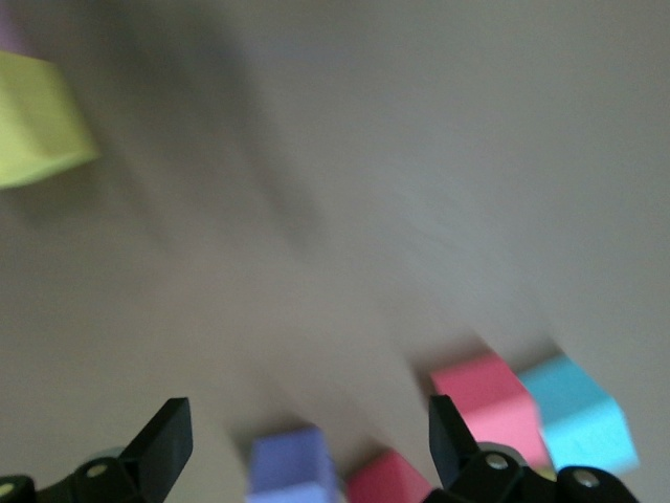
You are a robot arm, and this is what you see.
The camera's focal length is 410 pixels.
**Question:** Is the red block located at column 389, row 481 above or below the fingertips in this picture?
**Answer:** Below.

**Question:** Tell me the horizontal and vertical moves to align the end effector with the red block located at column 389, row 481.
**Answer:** 6 cm to the right / 15 cm down.

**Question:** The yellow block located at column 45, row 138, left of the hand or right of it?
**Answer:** Left.

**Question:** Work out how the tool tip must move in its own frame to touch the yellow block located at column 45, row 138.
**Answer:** 16 cm to the left / 12 cm up / 9 cm forward.

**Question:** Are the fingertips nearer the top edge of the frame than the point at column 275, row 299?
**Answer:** No.

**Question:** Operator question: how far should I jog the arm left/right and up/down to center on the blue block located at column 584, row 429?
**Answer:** 19 cm to the right / 9 cm down.

